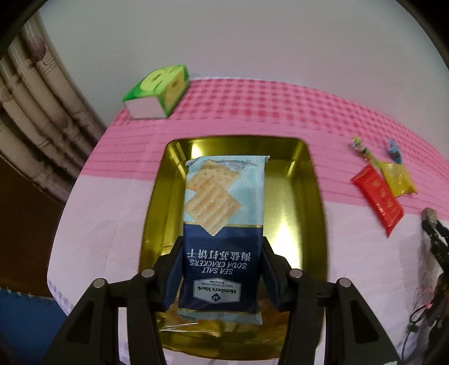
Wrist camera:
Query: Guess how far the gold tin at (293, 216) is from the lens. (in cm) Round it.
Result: 20
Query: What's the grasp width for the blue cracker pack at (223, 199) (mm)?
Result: 47
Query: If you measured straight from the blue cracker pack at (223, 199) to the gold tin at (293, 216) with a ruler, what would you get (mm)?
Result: 131
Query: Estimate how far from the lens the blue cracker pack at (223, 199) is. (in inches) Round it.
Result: 4
